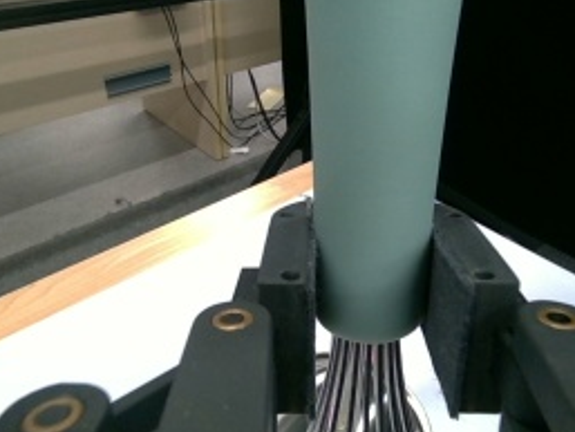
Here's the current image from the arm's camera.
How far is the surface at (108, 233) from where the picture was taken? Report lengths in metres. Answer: 1.524 metres
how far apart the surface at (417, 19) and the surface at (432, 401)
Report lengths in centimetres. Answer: 37.4 centimetres
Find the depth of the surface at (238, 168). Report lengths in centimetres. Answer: 182.4 centimetres
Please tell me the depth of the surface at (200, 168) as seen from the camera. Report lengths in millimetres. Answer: 1819 millimetres
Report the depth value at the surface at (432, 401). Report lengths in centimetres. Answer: 38.3 centimetres
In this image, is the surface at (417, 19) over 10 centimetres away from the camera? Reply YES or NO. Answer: NO
